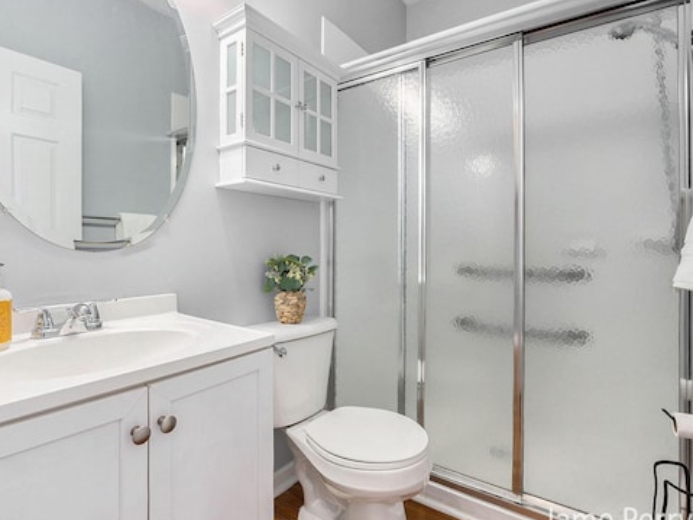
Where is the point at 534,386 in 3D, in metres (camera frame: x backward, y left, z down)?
(-1.52, -0.72, 0.48)

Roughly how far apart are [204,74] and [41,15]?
0.48 metres

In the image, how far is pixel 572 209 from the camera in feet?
4.72

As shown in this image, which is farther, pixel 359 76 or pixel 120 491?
pixel 359 76

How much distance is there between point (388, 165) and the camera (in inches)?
72.8

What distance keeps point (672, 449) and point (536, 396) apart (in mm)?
414

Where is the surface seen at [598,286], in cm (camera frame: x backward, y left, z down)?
(-140, -90, 9)

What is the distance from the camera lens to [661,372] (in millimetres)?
1306

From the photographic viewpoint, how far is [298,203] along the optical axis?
183 cm

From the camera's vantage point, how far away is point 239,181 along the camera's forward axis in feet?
4.49

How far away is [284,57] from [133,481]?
4.74ft

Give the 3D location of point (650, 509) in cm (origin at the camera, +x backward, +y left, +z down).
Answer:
(-135, -103, 84)

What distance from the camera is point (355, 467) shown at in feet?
3.90

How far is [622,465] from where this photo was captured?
4.54 ft

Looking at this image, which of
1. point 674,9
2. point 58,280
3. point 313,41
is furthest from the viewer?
point 313,41

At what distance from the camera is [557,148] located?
1.46 m

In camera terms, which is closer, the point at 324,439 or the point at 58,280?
the point at 58,280

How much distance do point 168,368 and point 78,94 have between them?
33.1 inches

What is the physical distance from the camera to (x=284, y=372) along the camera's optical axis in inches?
56.3

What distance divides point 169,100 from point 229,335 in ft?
2.74

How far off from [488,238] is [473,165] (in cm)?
31

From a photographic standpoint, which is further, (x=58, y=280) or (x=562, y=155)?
(x=562, y=155)

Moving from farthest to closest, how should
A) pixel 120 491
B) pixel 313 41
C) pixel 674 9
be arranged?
pixel 313 41 → pixel 674 9 → pixel 120 491
